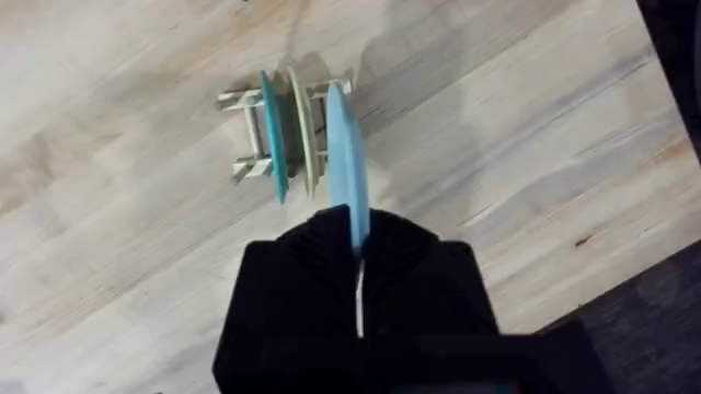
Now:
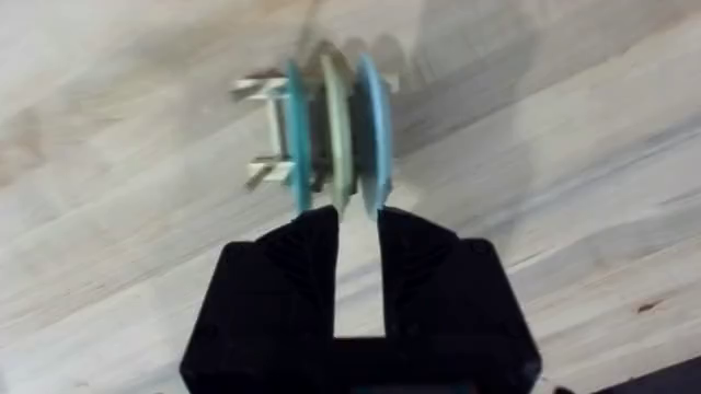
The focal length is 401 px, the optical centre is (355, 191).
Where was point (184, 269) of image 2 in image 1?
[187, 262]
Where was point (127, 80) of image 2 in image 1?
[123, 100]
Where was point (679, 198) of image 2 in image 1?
[590, 148]
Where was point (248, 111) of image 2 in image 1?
[229, 116]
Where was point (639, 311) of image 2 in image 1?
[576, 246]
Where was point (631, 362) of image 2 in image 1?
[577, 292]
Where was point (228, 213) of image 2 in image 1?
[222, 206]
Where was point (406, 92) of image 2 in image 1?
[361, 85]
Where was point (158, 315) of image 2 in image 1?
[167, 307]
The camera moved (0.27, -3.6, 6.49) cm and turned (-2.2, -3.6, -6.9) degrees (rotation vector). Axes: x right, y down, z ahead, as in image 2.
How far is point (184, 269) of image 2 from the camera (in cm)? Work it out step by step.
In image 1: (187, 262)
Lens distortion: small
With the camera's turn undone = (187, 262) rotated by (2.2, 3.6, 6.9) degrees = (210, 226)
Disparity in y = 226 - 269 = -43 px
Pixels from centre = 226 - 191 = 35 px
Depth = (focal length × move down - pixels from centre × move ahead) / disparity = (401 × (-3.6) - 35 × 6.49) / (-43) = (-1443.6 - 227.15) / (-43) = -1670.75 / (-43) = 38.9 cm
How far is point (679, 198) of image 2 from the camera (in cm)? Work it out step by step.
In image 1: (590, 148)
Lens distortion: small
With the camera's turn undone = (590, 148) rotated by (2.2, 3.6, 6.9) degrees = (631, 162)
Disparity in x = 631 - 679 = -48 px
Pixels from centre = 631 - 355 = 276 px
Depth = (focal length × move right - pixels from centre × move ahead) / disparity = (401 × 0.27 - 276 × 6.49) / (-48) = (108.27 - 1791.24) / (-48) = -1682.97 / (-48) = 35.1 cm
